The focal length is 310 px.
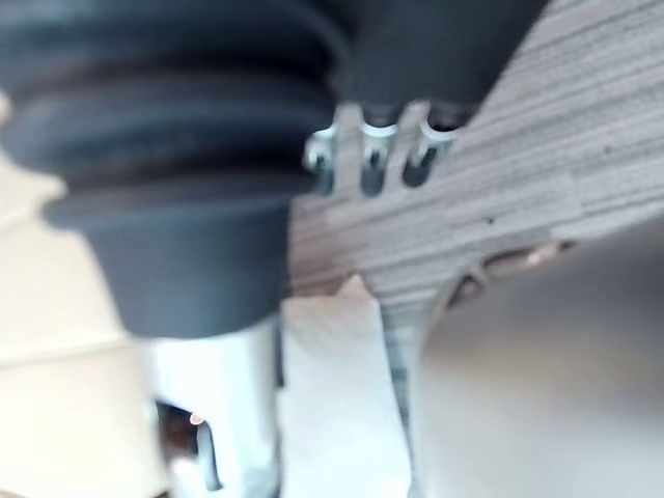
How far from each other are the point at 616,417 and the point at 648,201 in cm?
60.0

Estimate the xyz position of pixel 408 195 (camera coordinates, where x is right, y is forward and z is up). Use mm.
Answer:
(163, 598, 126)

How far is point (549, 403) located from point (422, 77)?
77 millimetres

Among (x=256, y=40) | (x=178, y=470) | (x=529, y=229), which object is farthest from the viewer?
(x=529, y=229)

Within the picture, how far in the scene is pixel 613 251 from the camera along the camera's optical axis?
0.068 metres

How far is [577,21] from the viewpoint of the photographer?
51.5 cm

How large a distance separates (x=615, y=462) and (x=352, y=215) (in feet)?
1.919

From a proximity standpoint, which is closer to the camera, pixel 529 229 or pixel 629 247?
pixel 629 247

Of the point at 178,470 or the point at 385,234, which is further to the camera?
the point at 385,234

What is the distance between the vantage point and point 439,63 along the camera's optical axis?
0.073 metres

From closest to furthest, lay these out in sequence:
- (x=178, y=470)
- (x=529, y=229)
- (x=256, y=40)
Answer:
(x=256, y=40)
(x=178, y=470)
(x=529, y=229)

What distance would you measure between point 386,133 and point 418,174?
40mm

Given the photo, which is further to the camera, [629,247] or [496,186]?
[496,186]

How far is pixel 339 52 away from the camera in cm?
6.2

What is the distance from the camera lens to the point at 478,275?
10.3cm

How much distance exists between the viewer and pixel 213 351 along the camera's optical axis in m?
0.067

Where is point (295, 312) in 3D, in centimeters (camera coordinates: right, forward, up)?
(-5.6, 62.6, -10.3)

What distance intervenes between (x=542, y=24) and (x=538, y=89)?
123mm

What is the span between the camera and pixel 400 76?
75mm

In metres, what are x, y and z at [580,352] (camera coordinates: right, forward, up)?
(0.050, 0.061, -0.018)

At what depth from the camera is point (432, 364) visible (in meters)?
0.083

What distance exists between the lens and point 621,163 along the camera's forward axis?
0.474 metres

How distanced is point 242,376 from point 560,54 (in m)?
0.720
